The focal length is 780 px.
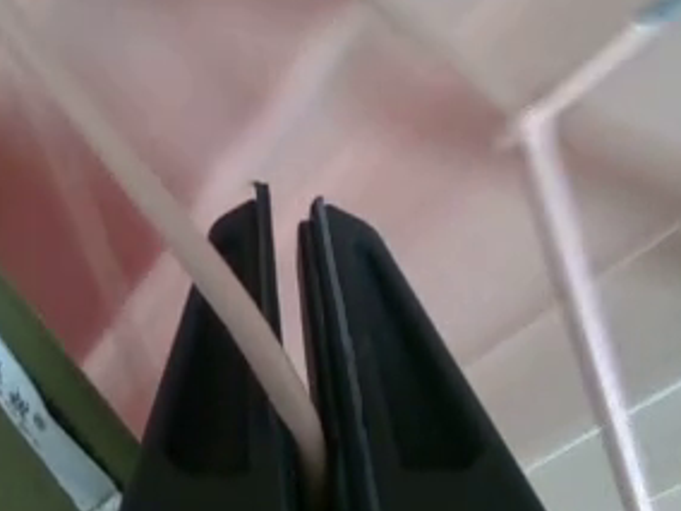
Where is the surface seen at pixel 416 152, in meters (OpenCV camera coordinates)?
(0.039, -0.055, 0.433)

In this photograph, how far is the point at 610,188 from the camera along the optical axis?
0.467m

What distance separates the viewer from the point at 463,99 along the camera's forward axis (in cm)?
40.5

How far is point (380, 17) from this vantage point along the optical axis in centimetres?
36.0

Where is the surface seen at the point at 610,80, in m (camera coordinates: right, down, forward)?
(0.129, -0.085, 0.403)

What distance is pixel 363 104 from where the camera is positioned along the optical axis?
402 mm

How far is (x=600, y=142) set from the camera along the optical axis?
438 millimetres

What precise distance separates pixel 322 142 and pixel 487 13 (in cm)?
10.6

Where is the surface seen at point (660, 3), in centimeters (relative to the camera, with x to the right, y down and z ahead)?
(14.0, -11.2, 36.9)

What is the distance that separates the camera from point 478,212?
47.5 centimetres

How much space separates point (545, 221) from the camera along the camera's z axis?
486 mm

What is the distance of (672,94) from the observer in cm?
41.5

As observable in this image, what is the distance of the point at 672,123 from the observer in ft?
1.414

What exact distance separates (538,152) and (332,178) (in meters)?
0.111
